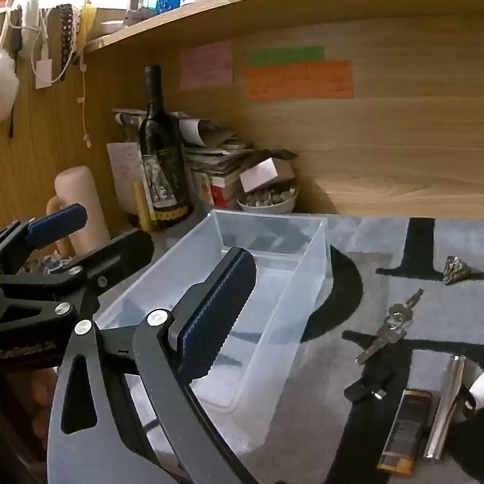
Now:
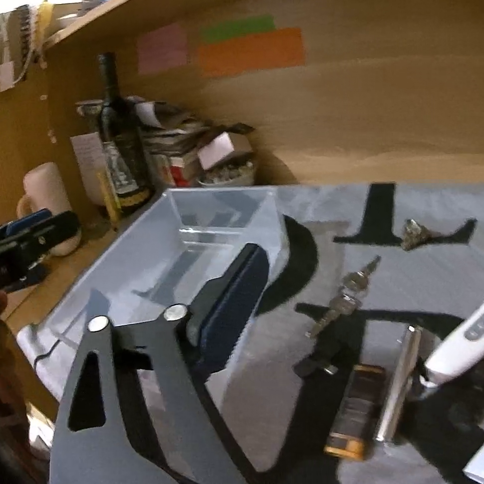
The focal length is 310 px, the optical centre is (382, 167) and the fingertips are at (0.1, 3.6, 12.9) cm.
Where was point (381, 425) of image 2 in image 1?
[431, 444]
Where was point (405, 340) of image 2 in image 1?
[450, 368]
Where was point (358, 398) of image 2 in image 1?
[407, 419]
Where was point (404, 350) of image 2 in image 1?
[449, 377]
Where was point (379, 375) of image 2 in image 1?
[427, 399]
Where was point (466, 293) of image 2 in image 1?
out of view
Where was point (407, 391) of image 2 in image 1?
[452, 413]
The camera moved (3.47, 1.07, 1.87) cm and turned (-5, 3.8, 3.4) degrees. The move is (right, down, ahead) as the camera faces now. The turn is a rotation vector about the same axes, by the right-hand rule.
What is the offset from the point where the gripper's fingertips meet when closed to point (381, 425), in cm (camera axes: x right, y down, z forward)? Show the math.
Same point in image 1: (431, 444)
Lens distortion: too large to triangulate
Estimated depth ≈ 14.7 cm
Right of the camera ≈ 0.0 cm
Down from the camera ≈ 16.6 cm
From the fingertips = (right, down, depth) − fingertips = (0.0, 16.6, 14.7) − (0.1, 3.6, 12.9) = (-0.1, 13.0, 1.8) cm
Between the fingers? no
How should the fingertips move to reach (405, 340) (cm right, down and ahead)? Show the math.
Same point in image 1: (450, 368)
Lens distortion: too large to triangulate
Estimated depth ≈ 21.8 cm
Right of the camera ≈ 1.8 cm
Down from the camera ≈ 13.8 cm
From the fingertips = (right, down, depth) − fingertips = (1.8, 13.8, 21.8) − (0.1, 3.6, 12.9) = (1.7, 10.2, 8.9) cm
Between the fingers? no
